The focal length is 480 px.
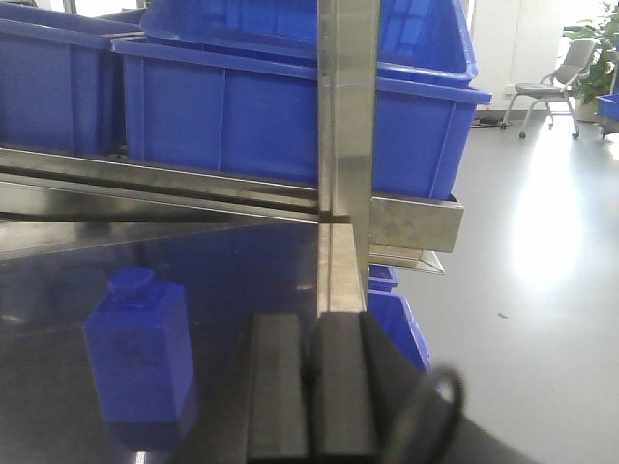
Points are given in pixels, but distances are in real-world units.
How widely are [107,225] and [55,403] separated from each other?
300 mm

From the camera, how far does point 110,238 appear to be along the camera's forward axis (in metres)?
0.535

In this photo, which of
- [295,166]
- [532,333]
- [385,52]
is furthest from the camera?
[532,333]

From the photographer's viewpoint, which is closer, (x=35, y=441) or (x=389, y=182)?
(x=35, y=441)

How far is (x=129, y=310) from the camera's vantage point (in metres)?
0.267

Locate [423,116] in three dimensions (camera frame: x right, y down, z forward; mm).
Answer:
(139, -124, 600)

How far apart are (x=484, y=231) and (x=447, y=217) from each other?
167.2 cm

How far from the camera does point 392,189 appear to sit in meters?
0.636

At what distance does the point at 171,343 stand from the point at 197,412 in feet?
0.178

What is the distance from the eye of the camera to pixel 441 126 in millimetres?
605

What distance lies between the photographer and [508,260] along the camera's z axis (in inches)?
75.77

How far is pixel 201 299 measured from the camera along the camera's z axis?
0.412 metres

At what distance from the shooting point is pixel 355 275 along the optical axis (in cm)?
44.6

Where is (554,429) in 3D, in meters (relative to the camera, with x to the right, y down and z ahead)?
(0.571, 0.500, 1.144)

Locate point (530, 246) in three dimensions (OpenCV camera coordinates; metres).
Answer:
(0.919, 0.123, 2.035)

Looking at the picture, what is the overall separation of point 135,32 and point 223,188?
0.327 meters

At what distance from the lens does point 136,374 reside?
0.896 feet

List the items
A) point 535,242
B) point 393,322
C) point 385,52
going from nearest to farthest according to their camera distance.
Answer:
point 385,52
point 393,322
point 535,242

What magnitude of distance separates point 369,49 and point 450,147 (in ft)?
0.602

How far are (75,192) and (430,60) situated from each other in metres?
0.559

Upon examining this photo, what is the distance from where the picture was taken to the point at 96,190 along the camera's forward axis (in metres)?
0.591

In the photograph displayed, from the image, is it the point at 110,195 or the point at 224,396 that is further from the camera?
the point at 110,195

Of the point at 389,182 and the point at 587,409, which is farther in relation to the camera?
the point at 587,409
